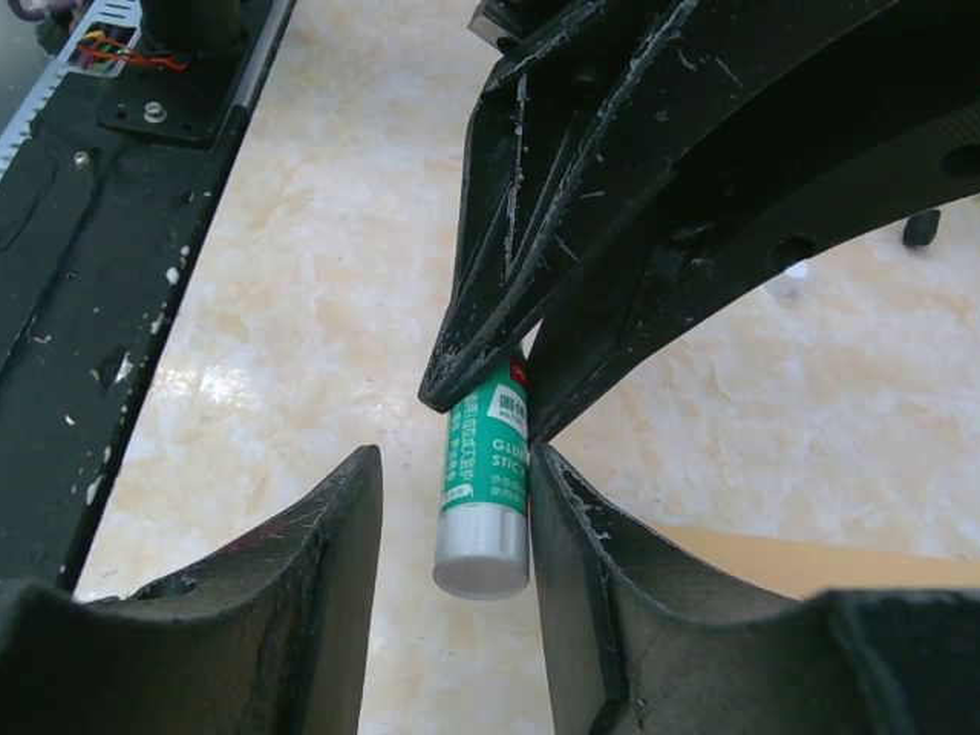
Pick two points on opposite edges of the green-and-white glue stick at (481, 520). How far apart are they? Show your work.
Actual size: about 4.7 cm
Endpoints: (481, 385), (481, 599)
Apparent size = 599 - 385 = 214 px
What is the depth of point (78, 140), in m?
0.396
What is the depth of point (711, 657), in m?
0.045
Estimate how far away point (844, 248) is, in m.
0.461
